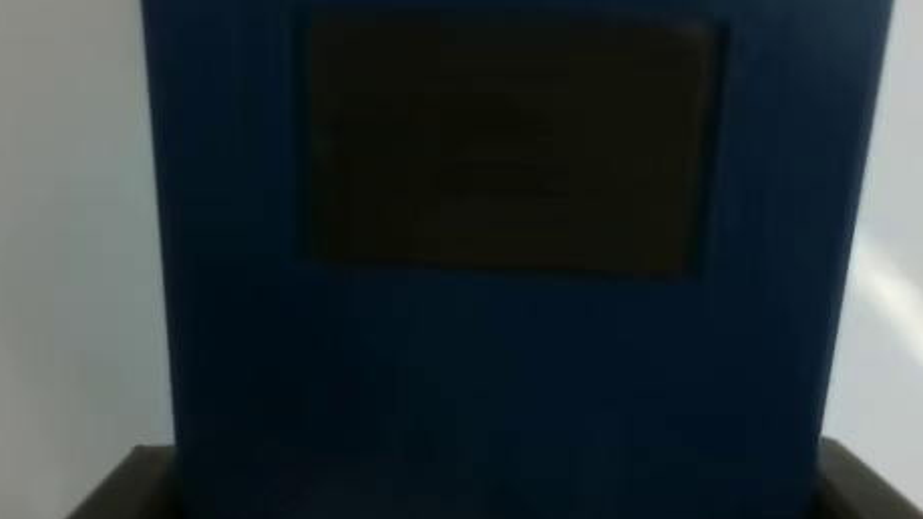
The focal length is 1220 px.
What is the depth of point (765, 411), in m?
0.098
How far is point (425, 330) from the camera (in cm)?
9.5
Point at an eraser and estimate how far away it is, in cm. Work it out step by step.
Pixel: (509, 294)
Endpoints: (163, 277), (845, 277)
Span in the image = 845 - 163 = 682 px
Actual span ~ 5.3 cm
Distance = focal length * actual span / span in the image = 1220 * 5.3 / 682 = 9.5 cm
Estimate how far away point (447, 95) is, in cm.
8.9
